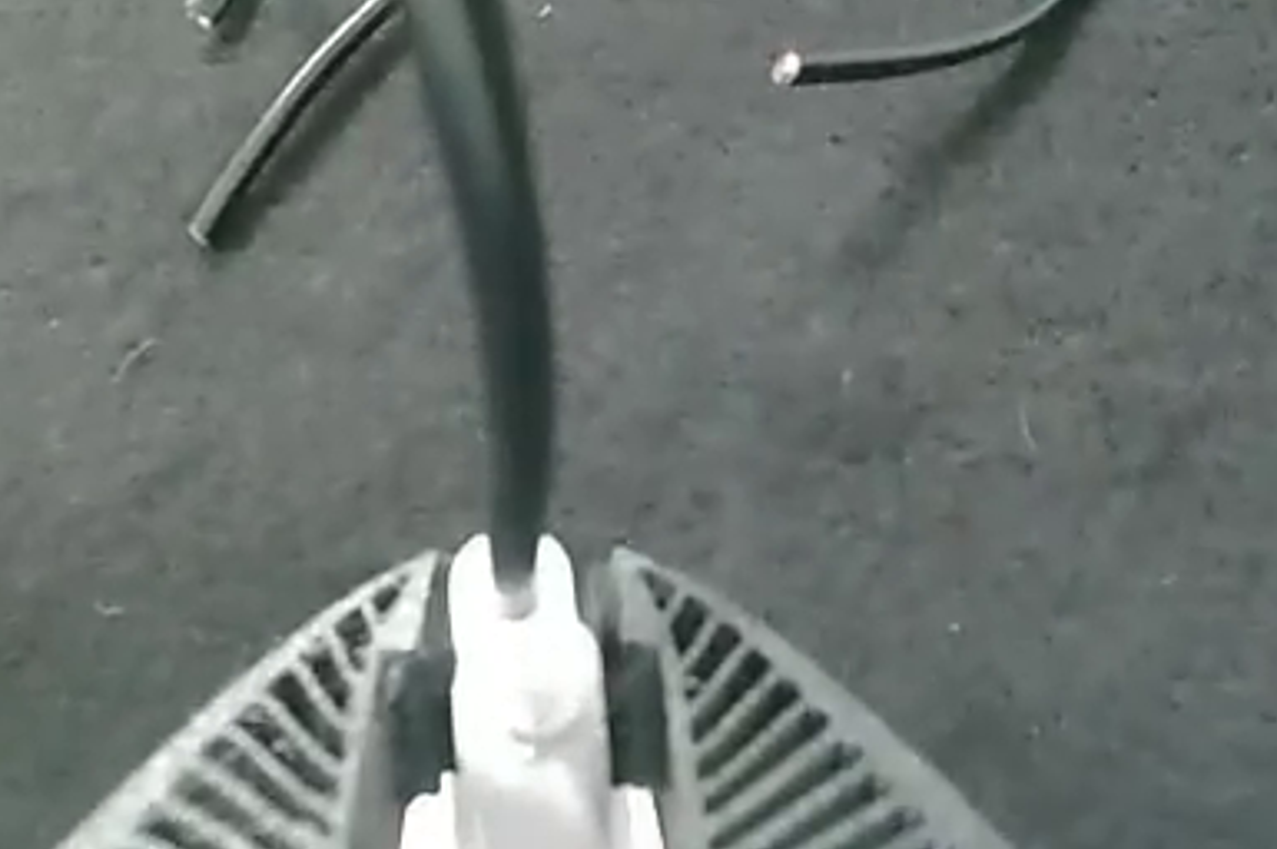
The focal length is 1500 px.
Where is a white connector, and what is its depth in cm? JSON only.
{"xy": [529, 817], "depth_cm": 12.2}
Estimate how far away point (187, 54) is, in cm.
21.4
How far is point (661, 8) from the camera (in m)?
0.20
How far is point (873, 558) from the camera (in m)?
0.16
